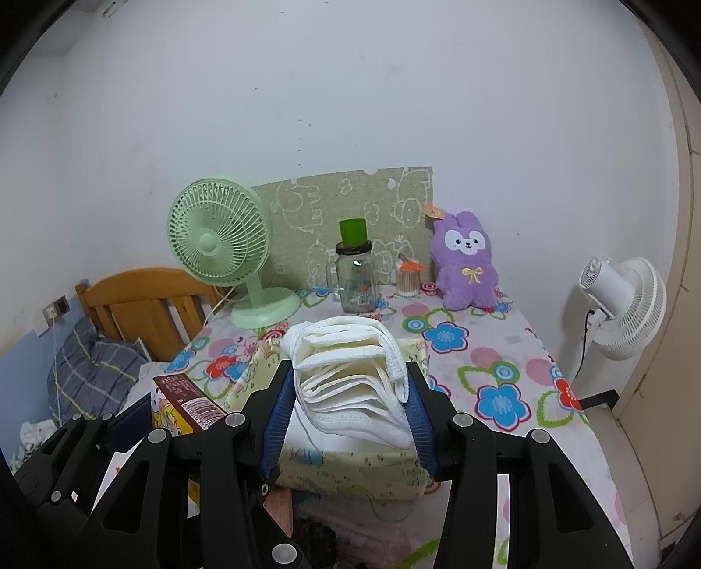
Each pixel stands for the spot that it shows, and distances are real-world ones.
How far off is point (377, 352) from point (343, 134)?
1.880 ft

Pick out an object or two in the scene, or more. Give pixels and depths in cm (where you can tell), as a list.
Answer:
- yellow fabric bin [351, 468]: 18.1 cm
- purple plush rabbit [467, 263]: 49.8 cm
- green fan [219, 245]: 42.6 cm
- checked pillow [92, 368]
- glass jar [357, 280]
- white fan [622, 302]

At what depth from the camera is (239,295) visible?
2.351ft

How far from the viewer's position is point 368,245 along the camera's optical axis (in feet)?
1.66

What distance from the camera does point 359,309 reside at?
0.55 meters

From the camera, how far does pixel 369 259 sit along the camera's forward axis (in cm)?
52.0

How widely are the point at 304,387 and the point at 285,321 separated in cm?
47.4

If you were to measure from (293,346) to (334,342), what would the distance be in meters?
0.02

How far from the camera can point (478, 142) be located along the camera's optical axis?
48.6 centimetres

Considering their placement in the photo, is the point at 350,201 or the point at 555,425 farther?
the point at 350,201

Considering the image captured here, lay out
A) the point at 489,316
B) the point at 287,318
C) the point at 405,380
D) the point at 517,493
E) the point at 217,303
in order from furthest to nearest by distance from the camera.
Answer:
1. the point at 217,303
2. the point at 287,318
3. the point at 489,316
4. the point at 405,380
5. the point at 517,493

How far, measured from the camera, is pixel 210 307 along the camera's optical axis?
767mm

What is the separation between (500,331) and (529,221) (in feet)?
1.10

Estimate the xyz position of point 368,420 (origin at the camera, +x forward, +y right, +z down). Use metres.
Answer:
(0.103, 0.008, 0.050)

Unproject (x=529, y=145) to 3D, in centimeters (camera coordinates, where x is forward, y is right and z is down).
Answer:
(46.1, 43.7, -37.3)

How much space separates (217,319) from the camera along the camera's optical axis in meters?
0.61

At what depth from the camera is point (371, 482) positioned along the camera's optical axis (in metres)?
0.19

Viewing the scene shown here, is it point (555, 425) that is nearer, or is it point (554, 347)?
point (555, 425)
